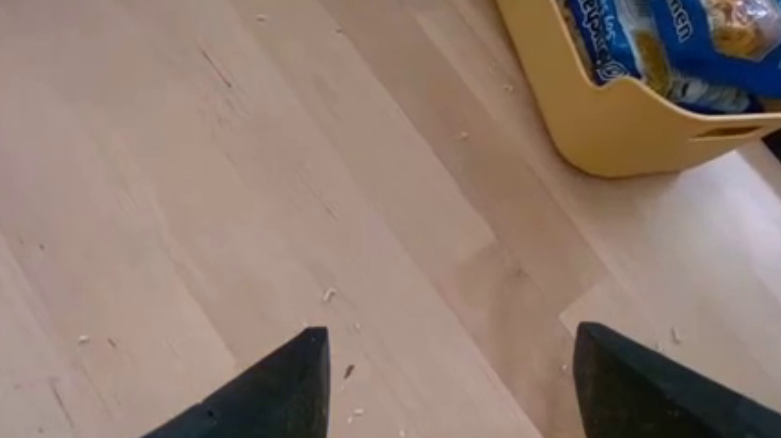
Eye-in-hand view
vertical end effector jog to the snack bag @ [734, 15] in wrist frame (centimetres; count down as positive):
-6
